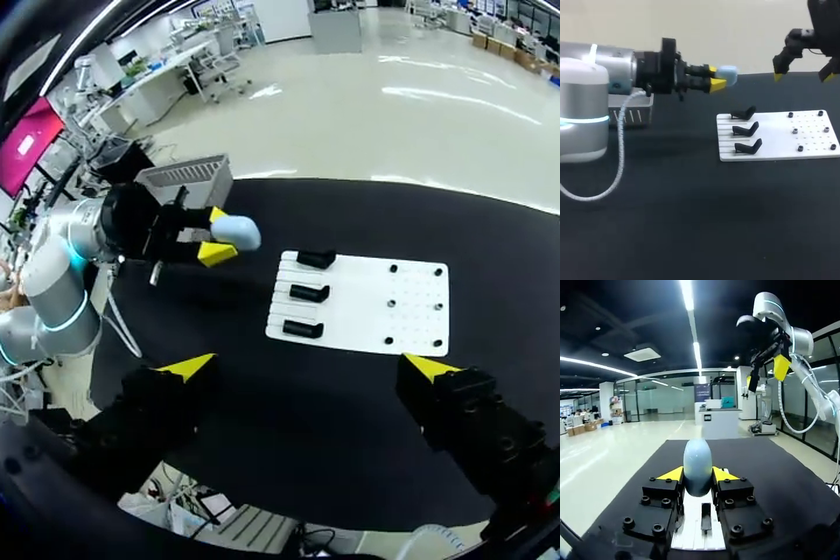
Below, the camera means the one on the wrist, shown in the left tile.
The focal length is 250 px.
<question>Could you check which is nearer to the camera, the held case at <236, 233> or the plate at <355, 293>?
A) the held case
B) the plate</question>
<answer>A) the held case</answer>
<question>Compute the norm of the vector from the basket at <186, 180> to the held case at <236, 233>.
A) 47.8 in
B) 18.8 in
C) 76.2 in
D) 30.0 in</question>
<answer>B) 18.8 in</answer>
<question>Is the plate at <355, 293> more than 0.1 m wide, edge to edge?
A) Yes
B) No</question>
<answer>A) Yes</answer>
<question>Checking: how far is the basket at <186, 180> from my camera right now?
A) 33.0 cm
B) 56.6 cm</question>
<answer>B) 56.6 cm</answer>
